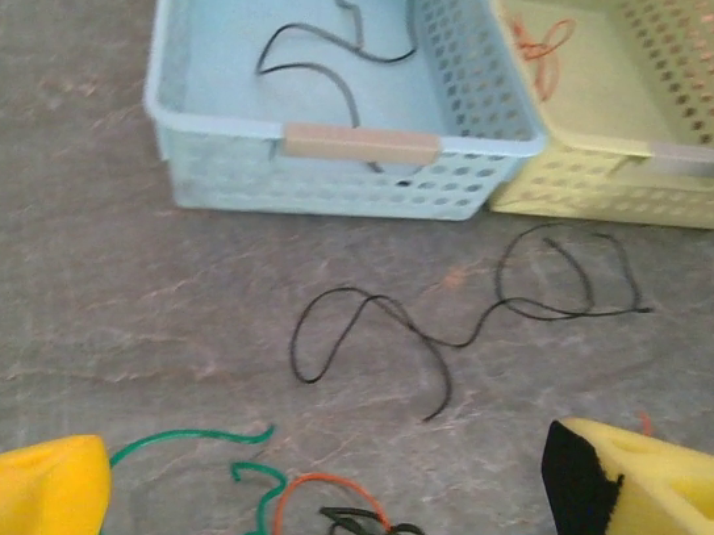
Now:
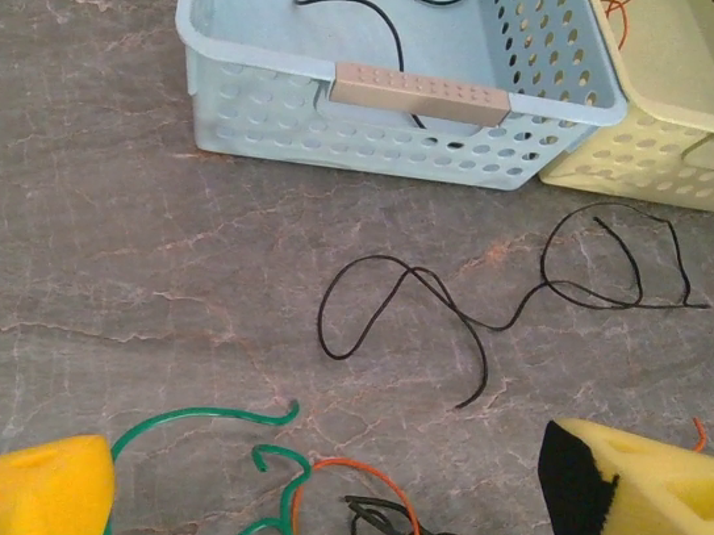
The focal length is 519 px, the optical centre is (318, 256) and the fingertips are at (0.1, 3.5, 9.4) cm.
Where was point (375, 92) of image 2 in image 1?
[321, 145]
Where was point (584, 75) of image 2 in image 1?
[511, 114]
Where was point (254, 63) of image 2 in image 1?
[213, 131]
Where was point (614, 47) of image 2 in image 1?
[531, 87]
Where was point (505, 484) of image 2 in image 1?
[474, 489]
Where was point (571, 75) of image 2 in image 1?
[501, 114]
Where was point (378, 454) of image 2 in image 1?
[352, 468]
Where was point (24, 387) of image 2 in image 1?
[27, 427]
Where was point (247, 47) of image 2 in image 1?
[206, 118]
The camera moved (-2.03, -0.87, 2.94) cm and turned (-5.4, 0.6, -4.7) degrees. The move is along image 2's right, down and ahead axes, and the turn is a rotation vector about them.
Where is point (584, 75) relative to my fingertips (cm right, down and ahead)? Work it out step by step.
In image 1: (511, 114)
Lens distortion: small
With the camera's turn undone = (511, 114) rotated by (5.4, -0.6, 4.7) degrees = (524, 77)
Parallax in x = 524 − 584 = -60 px
Pixels from centre = 524 − 318 = 206 px
Depth = (focal length × move right − pixels from centre × move ahead) / parallax = (519 × (-2.03) − 206 × 2.94) / (-60) = (-1053.57 − 605.64) / (-60) = -1659.21 / (-60) = 27.7 cm
Right of the camera ≈ 14.4 cm
Down from the camera ≈ -9.8 cm
From the fingertips = (right, down, depth) − fingertips = (14.4, -9.8, 27.7) − (0.1, 3.5, 9.4) = (14.3, -13.3, 18.3) cm
Between the fingers? no
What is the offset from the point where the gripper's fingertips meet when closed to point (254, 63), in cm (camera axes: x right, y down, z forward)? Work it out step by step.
In image 1: (213, 131)
Lens distortion: small
With the camera's turn undone = (213, 131) rotated by (5.4, -0.6, 4.7) degrees = (217, 69)
Parallax in x = 217 − 254 = -37 px
Pixels from centre = 217 − 318 = -101 px
Depth = (focal length × move right − pixels from centre × move ahead) / parallax = (519 × (-2.03) − (-101) × 2.94) / (-37) = (-1053.57 − (-296.94)) / (-37) = -756.63 / (-37) = 20.4 cm
Right of the camera = (x − centre x) × depth / focal length = (254 − 318) × 20.4 / 519 = -2.5 cm
Down from the camera = (y − centre y) × depth / focal length = (63 − 256) × 20.4 / 519 = -7.6 cm
From the fingertips = (right, down, depth) − fingertips = (-2.5, -7.6, 20.4) − (0.1, 3.5, 9.4) = (-2.6, -11.1, 11.0) cm
Between the fingers? no
